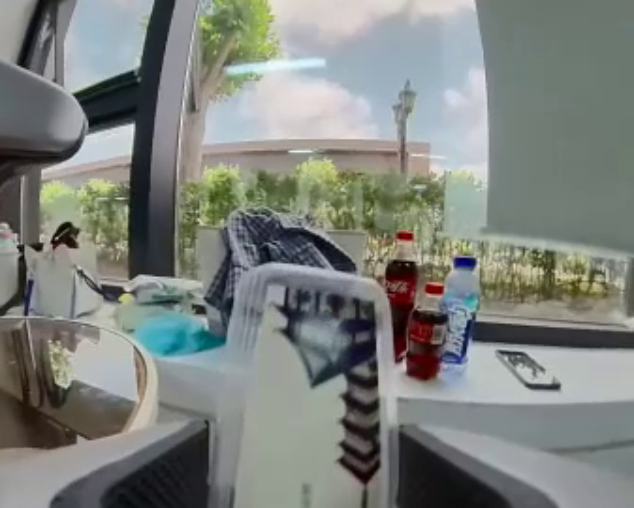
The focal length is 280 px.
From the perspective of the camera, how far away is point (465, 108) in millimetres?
615

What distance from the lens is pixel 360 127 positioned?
2.257 feet

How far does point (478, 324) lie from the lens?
62.4 cm

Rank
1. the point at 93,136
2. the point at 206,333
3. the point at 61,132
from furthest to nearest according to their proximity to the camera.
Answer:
the point at 93,136, the point at 206,333, the point at 61,132

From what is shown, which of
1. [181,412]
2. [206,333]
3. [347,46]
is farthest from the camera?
[347,46]

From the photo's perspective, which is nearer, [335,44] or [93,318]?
[93,318]

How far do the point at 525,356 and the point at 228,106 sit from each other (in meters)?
0.97

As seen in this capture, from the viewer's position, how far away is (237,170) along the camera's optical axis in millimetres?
760

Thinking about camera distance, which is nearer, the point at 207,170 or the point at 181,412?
the point at 181,412

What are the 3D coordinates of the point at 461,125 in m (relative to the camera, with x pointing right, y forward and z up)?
(0.345, 0.625, 0.312)

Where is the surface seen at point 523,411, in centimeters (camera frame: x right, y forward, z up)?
(32.2, 34.2, -22.9)

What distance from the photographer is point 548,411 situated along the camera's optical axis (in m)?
0.34

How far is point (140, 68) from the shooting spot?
69.2 cm

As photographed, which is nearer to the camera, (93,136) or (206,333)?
(206,333)

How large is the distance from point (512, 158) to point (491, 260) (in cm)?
26.9

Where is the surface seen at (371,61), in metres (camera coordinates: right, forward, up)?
(0.140, 0.653, 0.487)

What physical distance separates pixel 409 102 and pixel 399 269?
1.430 feet

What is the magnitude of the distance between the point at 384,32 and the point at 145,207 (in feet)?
2.51

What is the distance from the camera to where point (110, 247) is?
853 millimetres

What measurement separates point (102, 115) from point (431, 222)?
1.04 m

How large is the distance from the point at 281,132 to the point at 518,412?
2.585 feet

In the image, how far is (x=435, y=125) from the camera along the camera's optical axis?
0.64 metres

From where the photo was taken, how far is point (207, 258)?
1.822 feet
